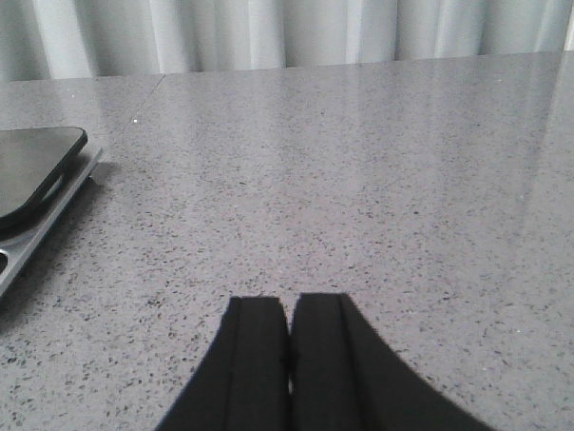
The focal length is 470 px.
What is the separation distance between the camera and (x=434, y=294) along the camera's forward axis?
0.777 feet

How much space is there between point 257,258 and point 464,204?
0.145m

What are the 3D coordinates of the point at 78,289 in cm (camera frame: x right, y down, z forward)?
(-11.1, 3.9, 25.0)

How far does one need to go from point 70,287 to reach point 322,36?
532mm

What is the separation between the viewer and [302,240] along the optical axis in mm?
282

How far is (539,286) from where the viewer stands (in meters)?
0.239

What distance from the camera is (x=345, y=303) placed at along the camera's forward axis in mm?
101

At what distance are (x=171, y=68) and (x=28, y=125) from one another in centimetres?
23.1

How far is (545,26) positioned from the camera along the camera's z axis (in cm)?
65.5

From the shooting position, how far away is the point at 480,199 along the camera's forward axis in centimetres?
31.7

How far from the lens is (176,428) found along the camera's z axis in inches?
2.59

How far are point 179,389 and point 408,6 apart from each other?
62.2 centimetres

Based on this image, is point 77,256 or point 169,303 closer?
point 169,303

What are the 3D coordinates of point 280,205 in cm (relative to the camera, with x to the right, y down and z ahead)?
(-0.4, -0.7, 32.1)

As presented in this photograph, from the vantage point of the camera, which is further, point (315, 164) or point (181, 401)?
point (315, 164)

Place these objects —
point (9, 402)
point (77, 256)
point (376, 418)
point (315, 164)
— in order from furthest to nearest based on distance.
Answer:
1. point (315, 164)
2. point (77, 256)
3. point (9, 402)
4. point (376, 418)

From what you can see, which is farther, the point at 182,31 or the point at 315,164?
the point at 182,31

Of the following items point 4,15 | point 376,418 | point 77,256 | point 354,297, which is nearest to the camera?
point 376,418

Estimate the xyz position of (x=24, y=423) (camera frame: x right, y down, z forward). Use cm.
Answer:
(-10.1, 8.0, 18.2)

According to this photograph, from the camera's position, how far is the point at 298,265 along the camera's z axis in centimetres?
26.1

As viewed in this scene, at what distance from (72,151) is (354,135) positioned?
0.237 metres

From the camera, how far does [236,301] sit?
4.04 inches

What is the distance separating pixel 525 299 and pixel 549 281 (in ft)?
0.071
